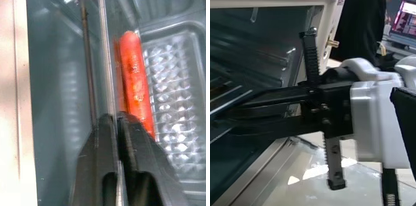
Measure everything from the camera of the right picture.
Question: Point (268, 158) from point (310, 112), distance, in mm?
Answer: approximately 145 mm

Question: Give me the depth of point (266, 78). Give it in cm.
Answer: approximately 37.9 cm

